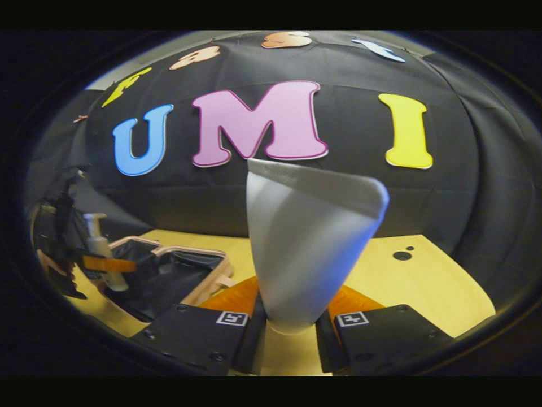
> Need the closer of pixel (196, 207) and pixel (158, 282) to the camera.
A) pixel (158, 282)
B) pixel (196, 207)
A)
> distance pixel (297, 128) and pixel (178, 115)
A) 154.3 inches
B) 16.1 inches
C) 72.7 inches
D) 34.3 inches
B)
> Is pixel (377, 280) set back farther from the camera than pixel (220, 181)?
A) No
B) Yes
A)
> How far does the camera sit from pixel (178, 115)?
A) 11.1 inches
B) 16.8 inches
B)
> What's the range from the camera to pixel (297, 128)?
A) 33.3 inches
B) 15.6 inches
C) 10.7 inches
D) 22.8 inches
B)
